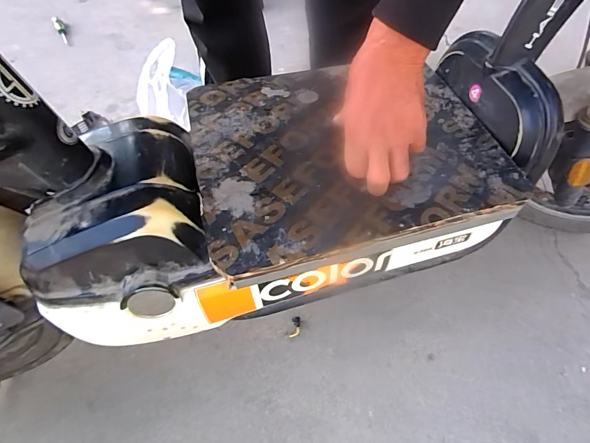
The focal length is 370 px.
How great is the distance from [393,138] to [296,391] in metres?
0.450

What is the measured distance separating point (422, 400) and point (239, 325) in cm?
33.6

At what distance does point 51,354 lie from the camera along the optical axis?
0.598 meters

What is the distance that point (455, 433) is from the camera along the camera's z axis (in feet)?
1.782

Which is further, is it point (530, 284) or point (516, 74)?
point (530, 284)

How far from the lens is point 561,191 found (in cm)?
57.2

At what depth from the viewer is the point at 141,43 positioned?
131.2 cm

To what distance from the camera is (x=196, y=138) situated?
43.9cm

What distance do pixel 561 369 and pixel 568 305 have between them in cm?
13.1

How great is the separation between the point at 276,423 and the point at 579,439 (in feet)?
1.521

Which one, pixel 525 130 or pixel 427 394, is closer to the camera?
pixel 525 130

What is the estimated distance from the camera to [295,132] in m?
0.437

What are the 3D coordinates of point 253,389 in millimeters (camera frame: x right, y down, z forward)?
(-64, 273, 615)

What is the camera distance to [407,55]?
0.324m

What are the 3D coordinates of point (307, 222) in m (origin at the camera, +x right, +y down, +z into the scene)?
(0.014, 0.001, 0.364)

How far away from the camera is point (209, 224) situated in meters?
0.366

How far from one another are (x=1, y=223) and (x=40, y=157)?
13.1 cm

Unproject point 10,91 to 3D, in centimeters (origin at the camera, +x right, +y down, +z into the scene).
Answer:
(-21.9, -10.2, 31.2)

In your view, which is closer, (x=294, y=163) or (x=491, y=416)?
(x=294, y=163)

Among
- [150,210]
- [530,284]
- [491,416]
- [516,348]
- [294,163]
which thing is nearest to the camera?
[150,210]

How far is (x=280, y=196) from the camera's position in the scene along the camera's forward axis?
1.260 feet

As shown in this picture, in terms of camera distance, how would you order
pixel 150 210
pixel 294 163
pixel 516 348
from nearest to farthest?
pixel 150 210, pixel 294 163, pixel 516 348

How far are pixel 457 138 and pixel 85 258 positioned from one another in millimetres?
418
